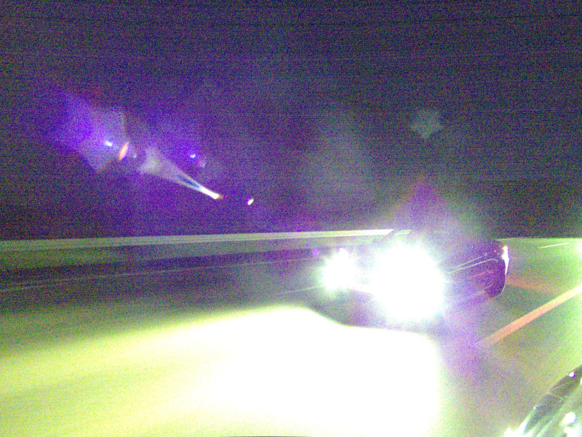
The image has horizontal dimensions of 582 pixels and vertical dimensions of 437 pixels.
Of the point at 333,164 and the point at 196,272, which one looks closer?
the point at 196,272

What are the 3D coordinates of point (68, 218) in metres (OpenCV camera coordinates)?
(-10.12, 0.00, 15.82)

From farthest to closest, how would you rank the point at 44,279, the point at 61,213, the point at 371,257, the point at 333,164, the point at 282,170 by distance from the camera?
the point at 333,164 → the point at 282,170 → the point at 61,213 → the point at 44,279 → the point at 371,257

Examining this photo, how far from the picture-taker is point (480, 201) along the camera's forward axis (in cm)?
7133

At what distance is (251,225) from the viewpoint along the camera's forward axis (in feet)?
63.9

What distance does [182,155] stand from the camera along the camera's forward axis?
1710 centimetres

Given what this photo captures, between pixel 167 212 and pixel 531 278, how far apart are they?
48.1 ft

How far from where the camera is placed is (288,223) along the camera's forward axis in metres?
21.2

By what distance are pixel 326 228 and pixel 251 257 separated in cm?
1144

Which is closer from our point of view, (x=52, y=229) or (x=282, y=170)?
(x=52, y=229)

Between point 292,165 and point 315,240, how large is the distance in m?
4.94

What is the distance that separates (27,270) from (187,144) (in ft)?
29.8

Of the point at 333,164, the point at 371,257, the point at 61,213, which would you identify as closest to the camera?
the point at 371,257

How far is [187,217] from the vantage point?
830 inches

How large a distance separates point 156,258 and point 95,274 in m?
3.71

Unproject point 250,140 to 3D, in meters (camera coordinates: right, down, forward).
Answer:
(-2.00, -3.75, 17.77)

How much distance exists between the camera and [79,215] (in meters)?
15.1

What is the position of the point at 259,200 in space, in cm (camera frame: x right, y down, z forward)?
(-169, -89, 1901)

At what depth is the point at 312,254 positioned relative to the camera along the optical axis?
48.3 feet

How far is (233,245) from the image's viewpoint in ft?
52.9

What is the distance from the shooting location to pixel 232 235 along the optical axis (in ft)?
51.4

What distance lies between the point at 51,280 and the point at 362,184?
55.2 meters
